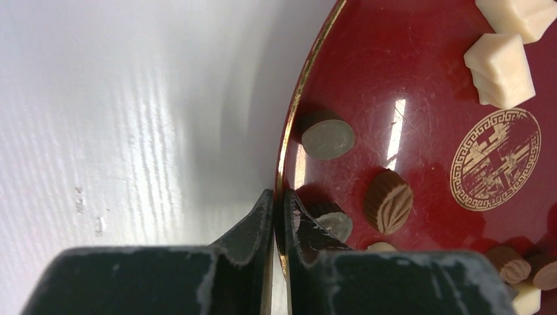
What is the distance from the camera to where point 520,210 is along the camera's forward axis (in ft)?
0.628

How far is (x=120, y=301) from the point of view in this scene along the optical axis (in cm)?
3.0

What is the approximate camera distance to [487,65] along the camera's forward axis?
5.33 inches

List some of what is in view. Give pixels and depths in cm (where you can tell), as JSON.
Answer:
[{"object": "chocolate", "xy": [389, 191], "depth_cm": 14.4}, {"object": "red plate", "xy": [297, 108]}]

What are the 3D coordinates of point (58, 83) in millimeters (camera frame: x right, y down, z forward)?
(-85, -28, 107)

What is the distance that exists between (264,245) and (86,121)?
0.091m

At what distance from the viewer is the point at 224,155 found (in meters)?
0.133

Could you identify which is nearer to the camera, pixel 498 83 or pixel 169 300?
pixel 169 300

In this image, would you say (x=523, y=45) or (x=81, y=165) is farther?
(x=523, y=45)

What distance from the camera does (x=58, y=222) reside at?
0.124 m

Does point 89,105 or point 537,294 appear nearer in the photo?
point 89,105

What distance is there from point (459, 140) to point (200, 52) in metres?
0.144

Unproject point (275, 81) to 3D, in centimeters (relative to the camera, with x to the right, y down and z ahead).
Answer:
(-0.3, -3.5, 12.7)

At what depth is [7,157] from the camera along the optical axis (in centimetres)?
11.1

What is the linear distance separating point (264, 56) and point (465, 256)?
109mm

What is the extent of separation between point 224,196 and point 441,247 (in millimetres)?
143

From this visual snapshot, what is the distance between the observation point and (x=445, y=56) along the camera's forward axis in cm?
14.0

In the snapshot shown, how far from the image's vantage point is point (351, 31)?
4.87 inches
